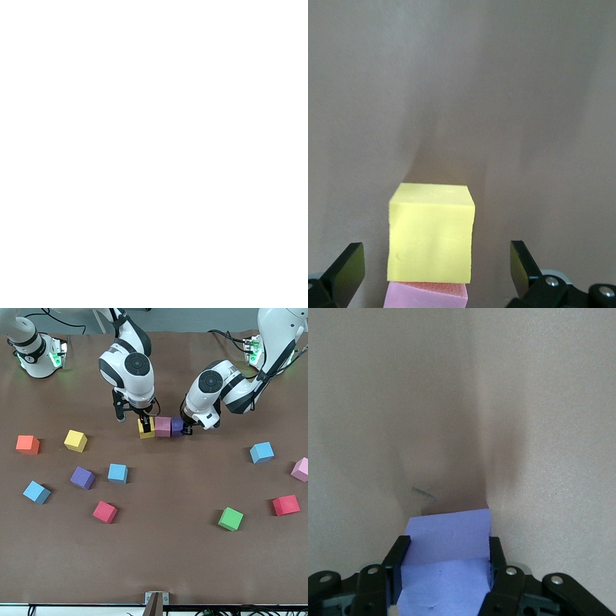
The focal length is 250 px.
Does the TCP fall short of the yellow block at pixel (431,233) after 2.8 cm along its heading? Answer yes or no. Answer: no
